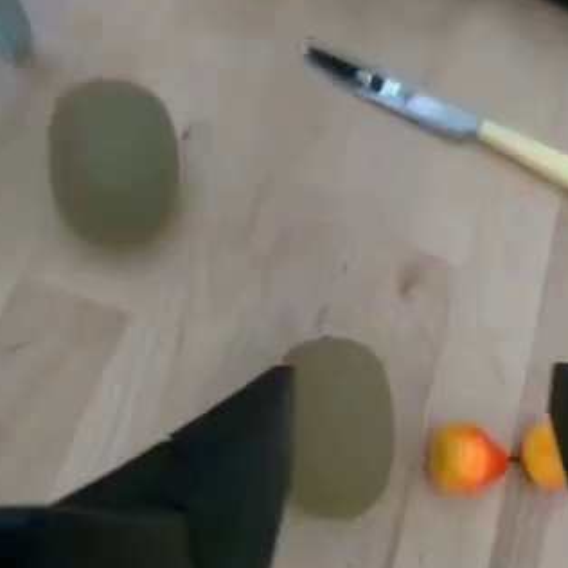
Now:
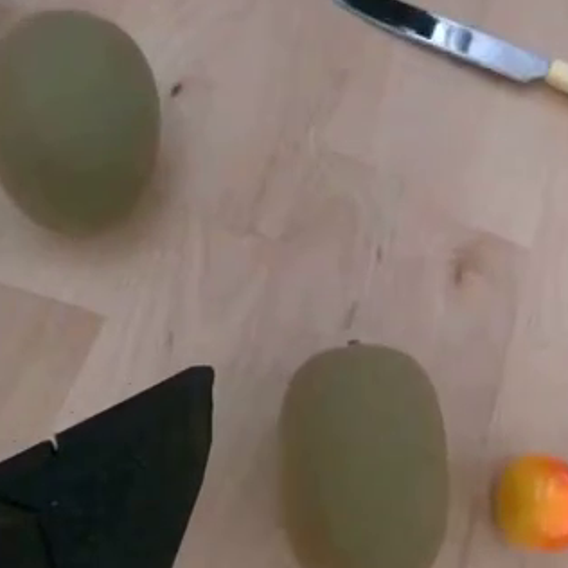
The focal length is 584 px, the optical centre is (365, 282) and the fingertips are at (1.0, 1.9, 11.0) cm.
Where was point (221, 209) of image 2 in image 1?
[222, 230]
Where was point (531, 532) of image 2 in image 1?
[452, 479]
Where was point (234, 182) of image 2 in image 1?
[232, 210]
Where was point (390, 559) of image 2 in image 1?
[350, 491]
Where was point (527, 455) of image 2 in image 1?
[453, 424]
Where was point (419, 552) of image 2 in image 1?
[371, 489]
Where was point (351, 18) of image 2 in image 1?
[323, 82]
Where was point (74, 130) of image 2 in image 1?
[121, 173]
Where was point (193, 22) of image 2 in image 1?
[198, 80]
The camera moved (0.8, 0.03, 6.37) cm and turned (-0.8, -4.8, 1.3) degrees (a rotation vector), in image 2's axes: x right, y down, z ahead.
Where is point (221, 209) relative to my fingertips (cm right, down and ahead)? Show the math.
In image 1: (222, 230)
Lens distortion: small
Corrected for the turn = (222, 230) rotated by (0.8, 4.8, -1.3) degrees = (272, 225)
Parallax in x = 272 - 221 = 51 px
Pixels from centre = 272 - 365 = -93 px
Depth = (focal length * move right - pixels from centre * move ahead) / parallax = (584 * 0.8 - (-93) * 6.37) / 51 = (467.2 - (-592.41)) / 51 = 1059.61 / 51 = 20.8 cm
Right of the camera = (x - centre x) * depth / focal length = (221 - 365) * 20.8 / 584 = -5.1 cm
Down from the camera = (y - centre y) * depth / focal length = (209 - 282) * 20.8 / 584 = -2.6 cm
Offset = (right, down, depth) - fingertips = (-5.1, -2.6, 20.8) - (1.0, 1.9, 11.0) = (-6.1, -4.5, 9.8) cm
Between the fingers? no
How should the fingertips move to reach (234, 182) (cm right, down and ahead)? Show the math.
In image 1: (232, 210)
Lens distortion: small
Corrected for the turn = (232, 210) rotated by (0.8, 4.8, -1.3) degrees = (281, 205)
Parallax in x = 281 - 234 = 47 px
Pixels from centre = 281 - 365 = -84 px
Depth = (focal length * move right - pixels from centre * move ahead) / parallax = (584 * 0.8 - (-84) * 6.37) / 47 = (467.2 - (-535.08)) / 47 = 1002.28 / 47 = 21.3 cm
Right of the camera = (x - centre x) * depth / focal length = (234 - 365) * 21.3 / 584 = -4.8 cm
Down from the camera = (y - centre y) * depth / focal length = (182 - 282) * 21.3 / 584 = -3.6 cm
Offset = (right, down, depth) - fingertips = (-4.8, -3.6, 21.3) - (1.0, 1.9, 11.0) = (-5.8, -5.5, 10.3) cm
Between the fingers? no
